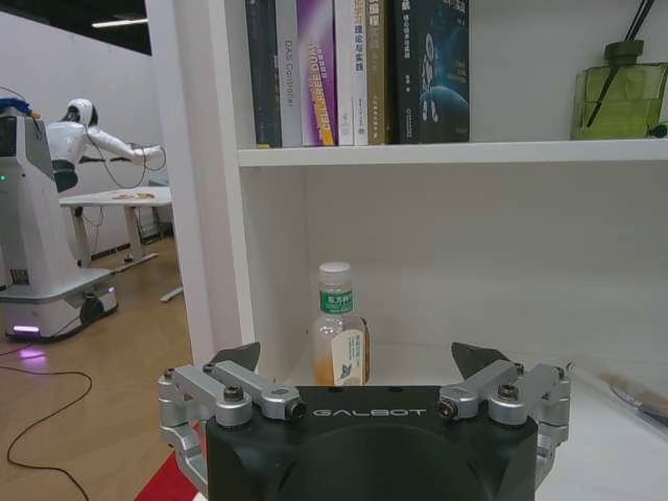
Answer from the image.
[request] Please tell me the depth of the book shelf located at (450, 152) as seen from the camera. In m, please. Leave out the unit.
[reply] 0.397
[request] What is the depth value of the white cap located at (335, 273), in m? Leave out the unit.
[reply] 0.492
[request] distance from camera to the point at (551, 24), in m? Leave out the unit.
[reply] 0.548
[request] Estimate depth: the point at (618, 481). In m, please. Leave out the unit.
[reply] 0.424
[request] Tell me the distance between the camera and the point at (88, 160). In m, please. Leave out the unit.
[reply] 3.058
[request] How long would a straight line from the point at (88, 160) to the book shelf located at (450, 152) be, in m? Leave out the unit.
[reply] 3.370
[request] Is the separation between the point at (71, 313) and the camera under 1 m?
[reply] no
